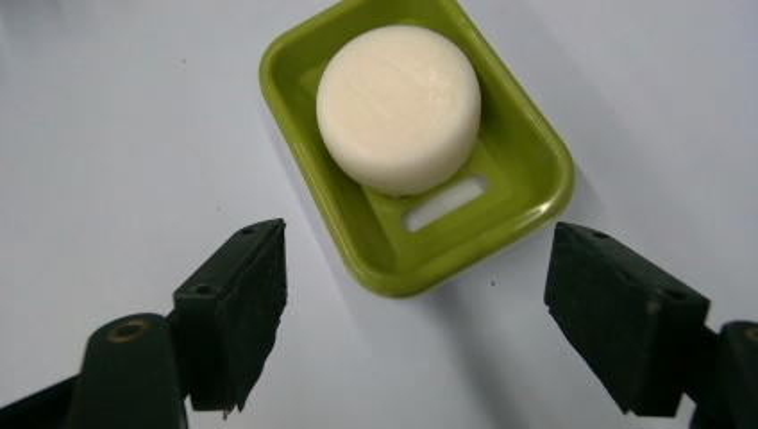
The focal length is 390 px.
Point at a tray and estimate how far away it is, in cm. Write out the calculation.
Pixel: (374, 251)
Edge pixels: (307, 187), (511, 76)
Apparent size = √((511 − 307)² + (187 − 76)²) = 232 px
Actual size ≈ 9.0 cm
Depth = focal length × actual size / apparent size = 390 × 9.0 / 232 = 15.1 cm
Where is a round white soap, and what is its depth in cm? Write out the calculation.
Pixel: (399, 99)
Edge pixels: (317, 110), (480, 110)
Apparent size = 480 − 317 = 163 px
Actual size ≈ 6.1 cm
Depth = focal length × actual size / apparent size = 390 × 6.1 / 163 = 14.6 cm
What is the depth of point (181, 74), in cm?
22.4
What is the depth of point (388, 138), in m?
0.142
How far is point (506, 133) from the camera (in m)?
0.160
